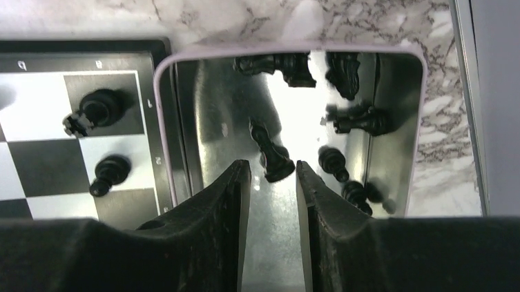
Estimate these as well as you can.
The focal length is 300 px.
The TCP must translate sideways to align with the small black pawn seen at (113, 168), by 8 cm to the left.
